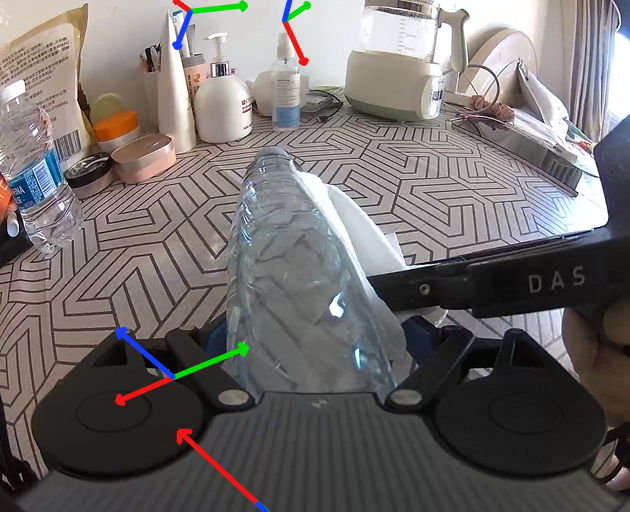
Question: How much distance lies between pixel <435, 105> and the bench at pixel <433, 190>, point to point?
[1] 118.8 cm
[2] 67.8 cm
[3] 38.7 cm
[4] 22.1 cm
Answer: 4

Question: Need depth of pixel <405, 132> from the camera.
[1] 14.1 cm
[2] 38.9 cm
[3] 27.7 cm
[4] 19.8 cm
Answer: 2

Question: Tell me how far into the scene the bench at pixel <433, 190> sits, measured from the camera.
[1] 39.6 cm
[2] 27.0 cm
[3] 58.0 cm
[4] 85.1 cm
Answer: 2

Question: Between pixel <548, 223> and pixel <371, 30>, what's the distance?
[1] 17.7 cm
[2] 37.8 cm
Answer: 2

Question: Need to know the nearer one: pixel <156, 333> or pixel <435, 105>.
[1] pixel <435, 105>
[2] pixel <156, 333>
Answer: 2

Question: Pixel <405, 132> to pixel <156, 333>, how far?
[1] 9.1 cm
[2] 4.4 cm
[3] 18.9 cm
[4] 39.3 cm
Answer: 4

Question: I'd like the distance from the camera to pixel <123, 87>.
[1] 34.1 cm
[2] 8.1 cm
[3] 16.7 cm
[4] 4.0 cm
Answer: 1

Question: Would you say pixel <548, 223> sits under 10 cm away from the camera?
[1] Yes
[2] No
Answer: 2

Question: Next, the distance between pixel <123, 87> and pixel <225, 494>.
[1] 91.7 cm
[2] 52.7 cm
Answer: 2

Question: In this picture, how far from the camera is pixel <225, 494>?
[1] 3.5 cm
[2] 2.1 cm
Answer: 1

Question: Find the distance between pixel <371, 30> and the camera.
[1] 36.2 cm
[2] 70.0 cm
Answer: 1

